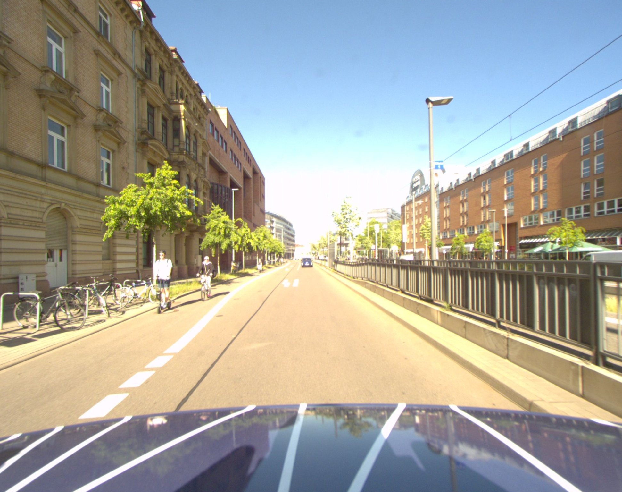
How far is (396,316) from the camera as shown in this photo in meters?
7.32

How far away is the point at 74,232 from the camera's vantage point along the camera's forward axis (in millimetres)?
12705

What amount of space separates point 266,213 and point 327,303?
63965 mm

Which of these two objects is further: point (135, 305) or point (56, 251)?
point (56, 251)

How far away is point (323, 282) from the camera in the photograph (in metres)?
19.1

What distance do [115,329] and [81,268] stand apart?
308 inches

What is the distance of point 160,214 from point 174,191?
1271mm

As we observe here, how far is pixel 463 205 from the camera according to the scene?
65.5 meters

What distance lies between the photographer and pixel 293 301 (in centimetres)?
1120

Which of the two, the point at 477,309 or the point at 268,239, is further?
the point at 268,239

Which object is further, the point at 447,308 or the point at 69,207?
the point at 69,207

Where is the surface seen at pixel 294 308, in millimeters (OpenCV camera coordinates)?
(-569, 2105, 9663)

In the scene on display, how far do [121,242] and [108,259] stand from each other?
1154 mm

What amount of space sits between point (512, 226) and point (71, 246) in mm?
59763

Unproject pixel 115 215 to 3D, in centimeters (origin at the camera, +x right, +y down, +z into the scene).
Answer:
(-849, -128, 1250)

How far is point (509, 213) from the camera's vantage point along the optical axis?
53.2m

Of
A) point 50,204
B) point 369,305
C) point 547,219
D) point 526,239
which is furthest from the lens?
point 526,239

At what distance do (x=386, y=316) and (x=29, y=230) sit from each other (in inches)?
511

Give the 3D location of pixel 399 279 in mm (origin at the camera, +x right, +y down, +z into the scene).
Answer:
(2555, 983, 8528)

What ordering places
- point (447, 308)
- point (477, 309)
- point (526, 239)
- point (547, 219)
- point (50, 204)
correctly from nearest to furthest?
point (477, 309)
point (447, 308)
point (50, 204)
point (547, 219)
point (526, 239)

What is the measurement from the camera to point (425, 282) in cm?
675

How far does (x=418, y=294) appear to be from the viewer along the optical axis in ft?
23.3

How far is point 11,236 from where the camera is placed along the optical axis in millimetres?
9935
